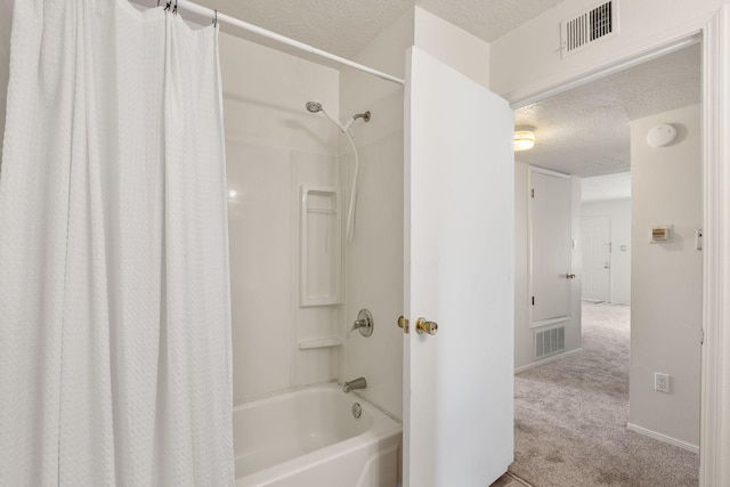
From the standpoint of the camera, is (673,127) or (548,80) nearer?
(548,80)

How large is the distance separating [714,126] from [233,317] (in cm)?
218

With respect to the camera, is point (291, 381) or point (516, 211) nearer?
point (291, 381)

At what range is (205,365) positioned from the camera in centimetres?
103

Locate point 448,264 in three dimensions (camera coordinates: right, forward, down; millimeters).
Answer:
(351, 1398, 86)

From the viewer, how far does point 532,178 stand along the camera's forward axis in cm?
379

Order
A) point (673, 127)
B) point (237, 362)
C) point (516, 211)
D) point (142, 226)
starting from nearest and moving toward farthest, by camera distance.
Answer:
point (142, 226) < point (237, 362) < point (673, 127) < point (516, 211)

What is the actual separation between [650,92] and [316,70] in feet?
7.11

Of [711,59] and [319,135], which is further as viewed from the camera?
[319,135]

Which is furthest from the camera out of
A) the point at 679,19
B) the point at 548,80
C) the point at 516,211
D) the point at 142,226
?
the point at 516,211

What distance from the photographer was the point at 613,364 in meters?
3.68

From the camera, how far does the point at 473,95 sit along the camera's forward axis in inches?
60.6

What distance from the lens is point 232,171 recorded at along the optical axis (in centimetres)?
186

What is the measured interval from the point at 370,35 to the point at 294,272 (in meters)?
1.41

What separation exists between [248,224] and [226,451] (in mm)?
1166

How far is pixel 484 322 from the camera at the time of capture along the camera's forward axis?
1.58 meters

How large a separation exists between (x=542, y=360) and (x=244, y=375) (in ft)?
10.8

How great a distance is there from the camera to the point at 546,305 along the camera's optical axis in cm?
383

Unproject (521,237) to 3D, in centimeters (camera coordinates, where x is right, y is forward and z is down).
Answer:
(171, 364, -6)

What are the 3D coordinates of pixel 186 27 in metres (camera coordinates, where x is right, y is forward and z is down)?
(-0.57, 1.06, -0.68)

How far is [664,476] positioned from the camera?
1.90 metres

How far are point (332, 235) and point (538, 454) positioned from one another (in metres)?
1.88

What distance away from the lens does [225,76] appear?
1839 mm
